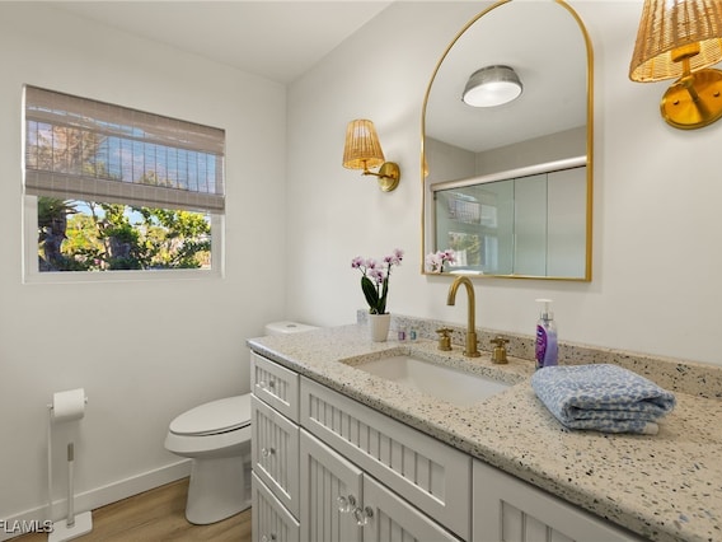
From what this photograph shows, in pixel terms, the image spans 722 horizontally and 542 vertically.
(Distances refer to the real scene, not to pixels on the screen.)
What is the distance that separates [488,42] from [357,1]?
76cm

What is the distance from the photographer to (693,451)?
23.8 inches

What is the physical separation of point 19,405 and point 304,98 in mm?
2142

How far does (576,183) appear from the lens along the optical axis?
109 cm

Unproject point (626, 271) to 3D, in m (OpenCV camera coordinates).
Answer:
(0.73, 0.00, 1.00)

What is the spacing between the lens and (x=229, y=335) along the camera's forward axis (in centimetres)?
229

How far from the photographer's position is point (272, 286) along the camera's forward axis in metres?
2.46

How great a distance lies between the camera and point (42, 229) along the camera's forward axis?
71.7 inches

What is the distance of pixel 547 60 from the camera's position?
1.16 m

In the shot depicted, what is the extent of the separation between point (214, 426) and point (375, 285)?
39.4 inches

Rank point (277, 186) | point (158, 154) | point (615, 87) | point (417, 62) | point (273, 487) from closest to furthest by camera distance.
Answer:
point (615, 87) < point (273, 487) < point (417, 62) < point (158, 154) < point (277, 186)

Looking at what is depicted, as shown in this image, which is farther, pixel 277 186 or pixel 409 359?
pixel 277 186

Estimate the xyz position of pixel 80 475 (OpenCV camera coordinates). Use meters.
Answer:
(-1.37, 1.00, 1.86)

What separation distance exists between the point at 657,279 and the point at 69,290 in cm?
235

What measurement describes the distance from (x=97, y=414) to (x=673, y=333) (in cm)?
239

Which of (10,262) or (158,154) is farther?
(158,154)

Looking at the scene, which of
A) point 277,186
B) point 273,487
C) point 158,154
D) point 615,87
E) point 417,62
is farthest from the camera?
point 277,186

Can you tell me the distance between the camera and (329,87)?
2.11 metres

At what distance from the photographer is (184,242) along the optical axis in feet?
7.30

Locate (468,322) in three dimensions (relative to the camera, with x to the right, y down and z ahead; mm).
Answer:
(366, 175, 1248)

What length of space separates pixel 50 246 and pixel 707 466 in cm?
245

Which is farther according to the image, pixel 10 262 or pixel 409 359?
pixel 10 262

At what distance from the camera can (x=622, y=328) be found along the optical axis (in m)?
1.01
